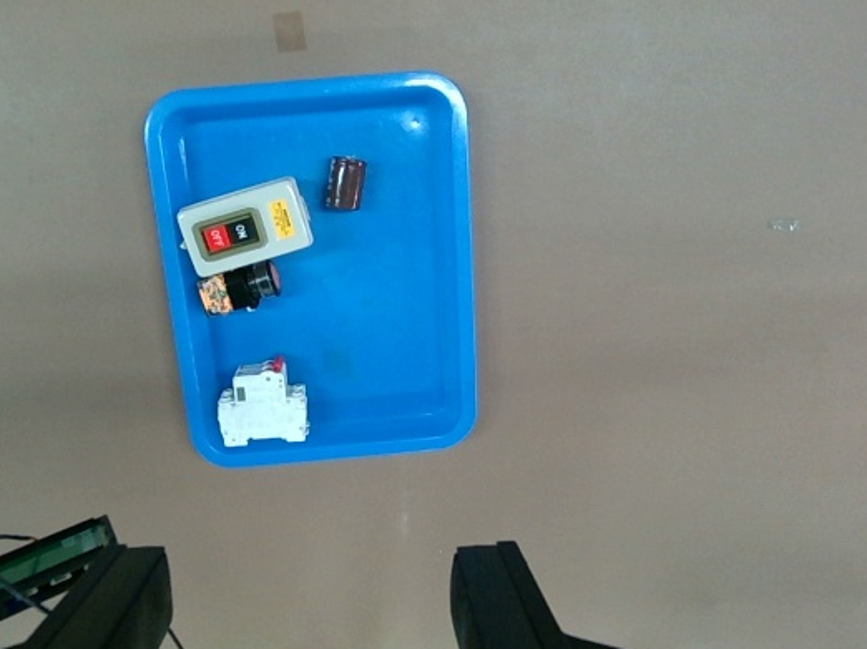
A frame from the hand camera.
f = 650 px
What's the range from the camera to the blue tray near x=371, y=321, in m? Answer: 0.596 metres.
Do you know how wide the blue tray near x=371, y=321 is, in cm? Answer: 26.0 centimetres.
